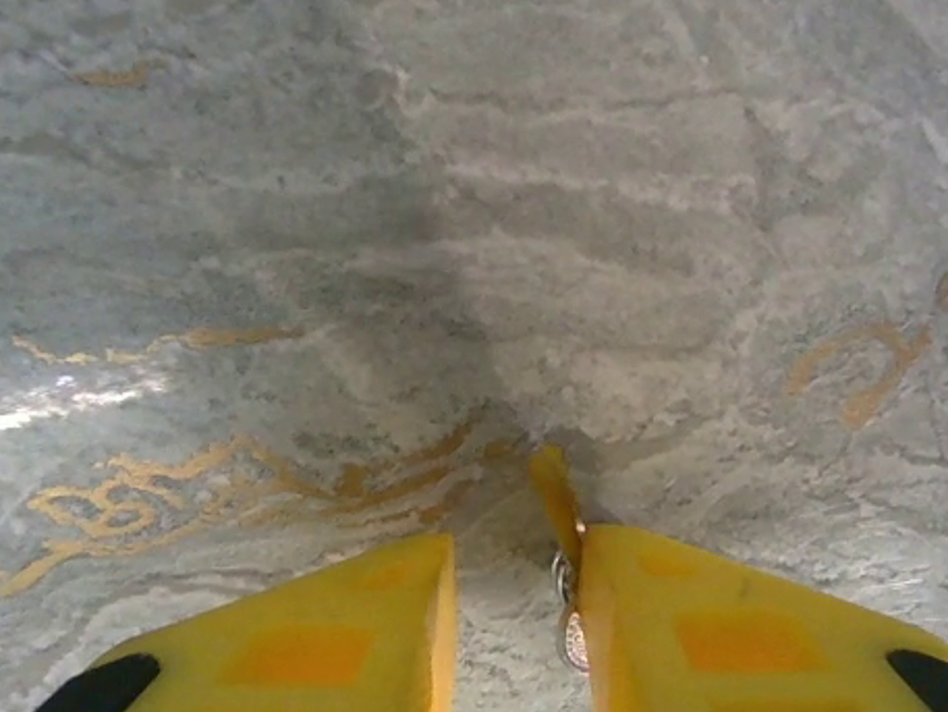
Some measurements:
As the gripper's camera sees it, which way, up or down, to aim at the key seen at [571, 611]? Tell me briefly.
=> Direction: down.
